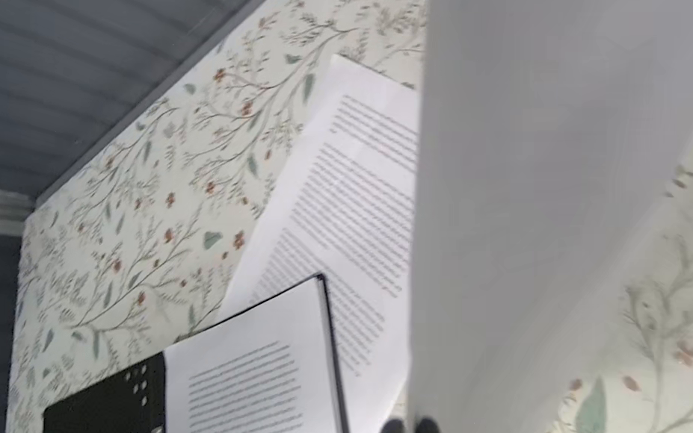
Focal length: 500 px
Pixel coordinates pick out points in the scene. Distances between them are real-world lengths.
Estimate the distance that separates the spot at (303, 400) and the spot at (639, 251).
27.5 cm
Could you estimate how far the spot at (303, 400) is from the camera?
42.2 cm
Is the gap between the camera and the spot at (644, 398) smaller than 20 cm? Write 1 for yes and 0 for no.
0
